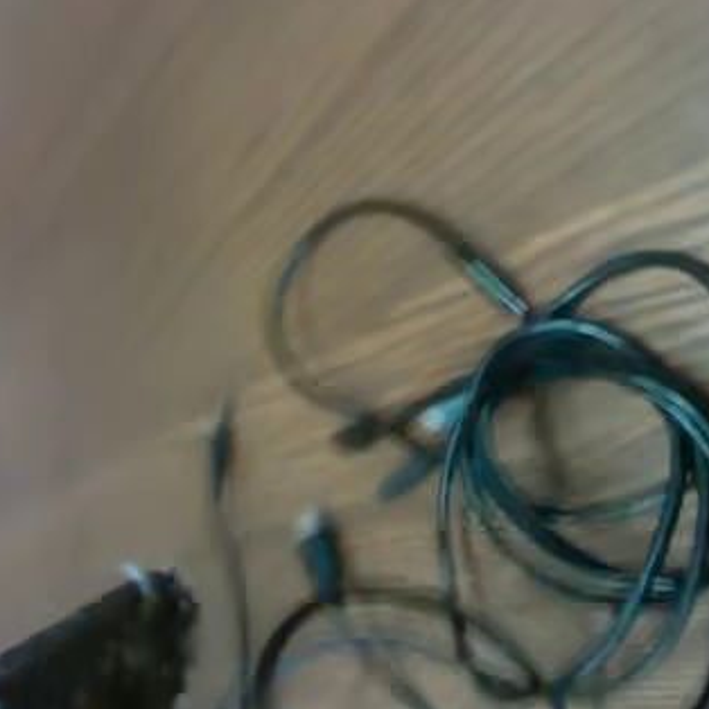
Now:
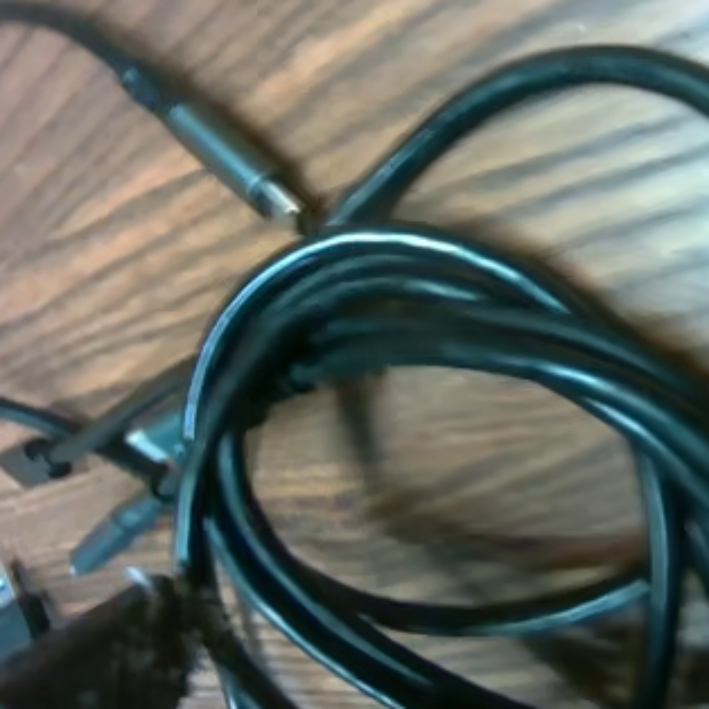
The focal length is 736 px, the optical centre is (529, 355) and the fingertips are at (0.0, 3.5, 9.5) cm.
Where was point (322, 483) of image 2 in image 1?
[519, 452]
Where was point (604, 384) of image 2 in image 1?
[655, 385]
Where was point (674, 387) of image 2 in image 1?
[685, 390]
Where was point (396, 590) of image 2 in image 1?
[549, 504]
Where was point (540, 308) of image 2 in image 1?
[629, 359]
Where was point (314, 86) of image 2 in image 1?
[536, 255]
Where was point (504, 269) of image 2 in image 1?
[619, 341]
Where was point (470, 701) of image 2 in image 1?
[573, 548]
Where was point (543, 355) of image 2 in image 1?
[629, 372]
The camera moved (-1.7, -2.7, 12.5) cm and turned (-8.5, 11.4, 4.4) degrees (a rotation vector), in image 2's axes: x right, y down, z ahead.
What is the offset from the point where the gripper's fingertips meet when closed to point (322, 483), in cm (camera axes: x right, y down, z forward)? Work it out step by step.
In image 1: (519, 452)
Lens distortion: small
Without the rotation = (519, 452) rotated by (8.5, -11.4, -4.4) degrees = (374, 349)
Parallax in y = 349 - 483 = -134 px
Pixels from centre = 349 - 355 = -6 px
Depth = (focal length * move down - pixels from centre * move ahead) / parallax = (736 * (-2.7) - (-6) * 12.5) / (-134) = (-1987.2 - (-75)) / (-134) = -1912.2 / (-134) = 14.3 cm
Right of the camera = (x - centre x) * depth / focal length = (322 - 529) * 14.3 / 736 = -4.0 cm
Down from the camera = (y - centre y) * depth / focal length = (483 - 355) * 14.3 / 736 = 2.5 cm
Offset = (right, down, depth) - fingertips = (-4.0, 2.5, 14.3) - (0.0, 3.5, 9.5) = (-4.0, -1.0, 4.8) cm
Between the fingers? no
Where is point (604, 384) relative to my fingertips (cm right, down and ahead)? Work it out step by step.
In image 1: (655, 385)
Lens distortion: small
Without the rotation = (655, 385) rotated by (8.5, -11.4, -4.4) degrees = (505, 271)
Parallax in y = 271 - 384 = -113 px
Pixels from centre = 271 - 355 = -84 px
Depth = (focal length * move down - pixels from centre * move ahead) / parallax = (736 * (-2.7) - (-84) * 12.5) / (-113) = (-1987.2 - (-1050)) / (-113) = -937.2 / (-113) = 8.3 cm
Right of the camera = (x - centre x) * depth / focal length = (604 - 529) * 8.3 / 736 = 0.8 cm
Down from the camera = (y - centre y) * depth / focal length = (384 - 355) * 8.3 / 736 = 0.3 cm
Offset = (right, down, depth) - fingertips = (0.8, 0.3, 8.3) - (0.0, 3.5, 9.5) = (0.8, -3.2, -1.2) cm
Between the fingers? no
